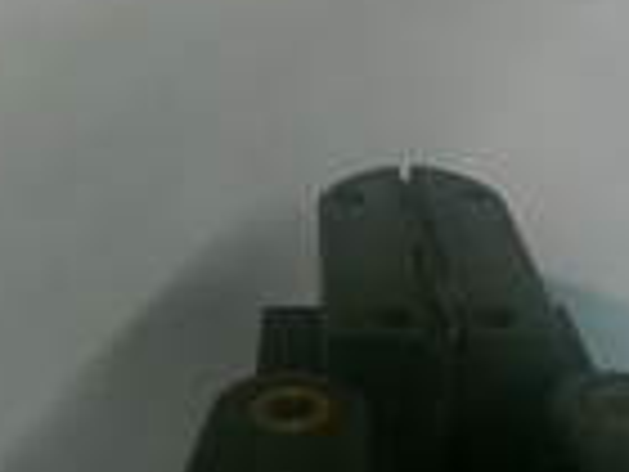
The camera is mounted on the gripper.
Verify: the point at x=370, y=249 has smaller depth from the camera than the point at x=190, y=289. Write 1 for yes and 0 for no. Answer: 1
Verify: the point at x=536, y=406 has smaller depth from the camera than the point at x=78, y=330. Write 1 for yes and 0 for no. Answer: 1
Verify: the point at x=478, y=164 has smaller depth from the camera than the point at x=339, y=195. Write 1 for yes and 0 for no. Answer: 0
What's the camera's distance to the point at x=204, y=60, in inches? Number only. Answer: 5.4
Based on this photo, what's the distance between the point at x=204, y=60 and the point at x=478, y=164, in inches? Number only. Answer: 1.6
